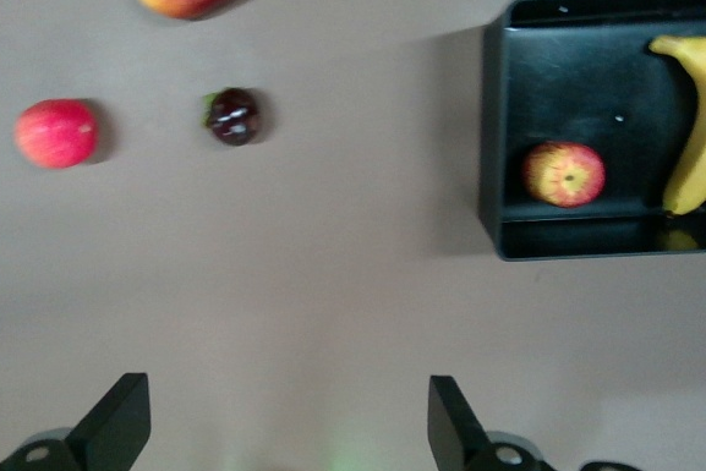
### Quick one: lateral offset from the jaws to the apple seen at (563,173)? Measure in meters. Roughly is fine.
right by 0.26

### In the tool frame, what's the up-or-down component of the offset to the apple seen at (563,173) from the tool axis? Measure in meters. Roughly is fine.
up by 0.08

### Along the tool's pointing axis, how far past the tip is the apple seen at (563,173)? Measure in meters. Roughly is fine. Digits only.
0.32

